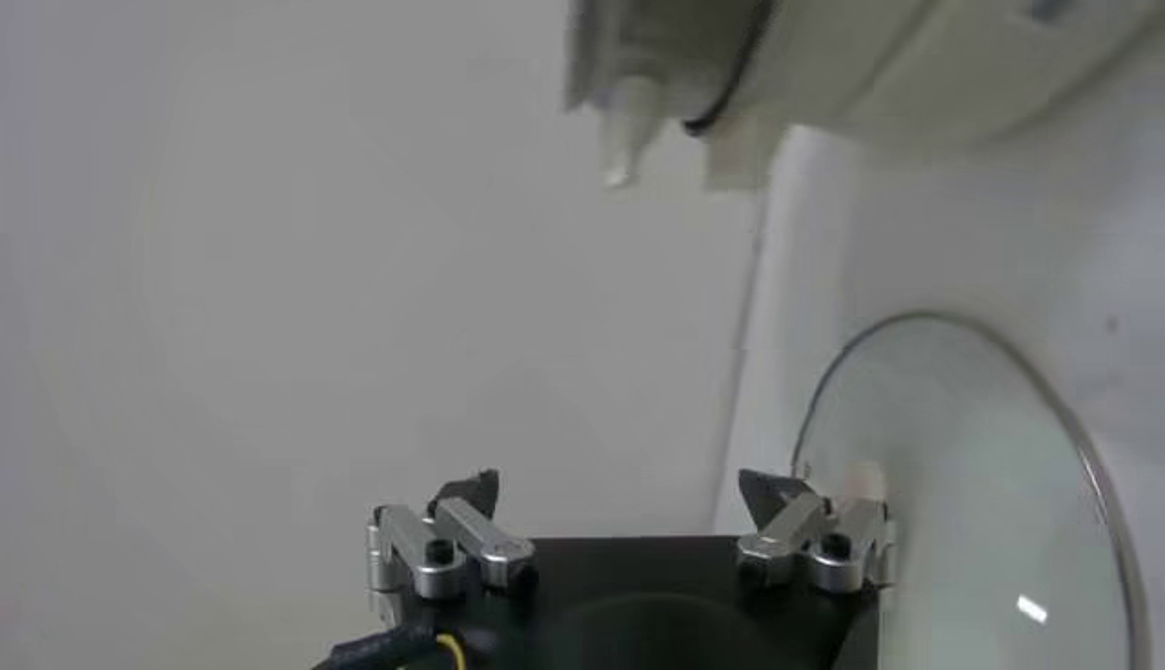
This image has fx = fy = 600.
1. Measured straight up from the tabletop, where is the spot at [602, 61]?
Its height is 20.0 cm.
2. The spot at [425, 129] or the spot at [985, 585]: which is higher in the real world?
It's the spot at [425, 129].
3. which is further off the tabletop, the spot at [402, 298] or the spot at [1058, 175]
The spot at [402, 298] is higher.
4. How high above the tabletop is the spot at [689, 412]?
Its height is 4.5 cm.
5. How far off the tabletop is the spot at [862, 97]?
It's 8.9 cm up.
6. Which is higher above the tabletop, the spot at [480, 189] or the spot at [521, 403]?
The spot at [480, 189] is higher.
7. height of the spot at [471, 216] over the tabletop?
Its height is 30.2 cm.
